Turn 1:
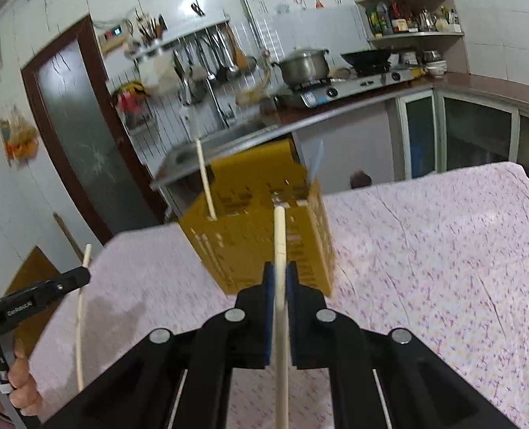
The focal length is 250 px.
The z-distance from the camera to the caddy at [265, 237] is 23.8 centimeters.
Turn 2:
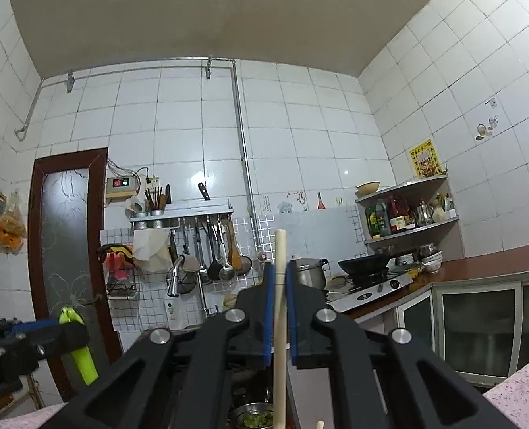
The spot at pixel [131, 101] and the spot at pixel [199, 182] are 82.4 centimeters apart.
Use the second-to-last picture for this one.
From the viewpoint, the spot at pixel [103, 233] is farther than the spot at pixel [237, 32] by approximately 39.6 centimeters.
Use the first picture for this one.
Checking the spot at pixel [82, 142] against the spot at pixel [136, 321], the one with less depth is the spot at pixel [136, 321].
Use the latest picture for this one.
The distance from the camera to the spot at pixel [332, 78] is 205.6 centimeters.
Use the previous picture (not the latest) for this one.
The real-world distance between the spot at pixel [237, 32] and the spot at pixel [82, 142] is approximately 119.7 centimeters.
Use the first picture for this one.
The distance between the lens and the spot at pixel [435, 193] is 32.6 centimeters.
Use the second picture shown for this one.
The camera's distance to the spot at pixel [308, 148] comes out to 174.5 centimeters.
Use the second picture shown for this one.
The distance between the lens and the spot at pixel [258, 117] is 168.5 centimeters.
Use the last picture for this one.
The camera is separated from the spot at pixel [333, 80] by 205.0 centimeters.
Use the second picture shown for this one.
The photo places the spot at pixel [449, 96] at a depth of 124.1 centimeters.
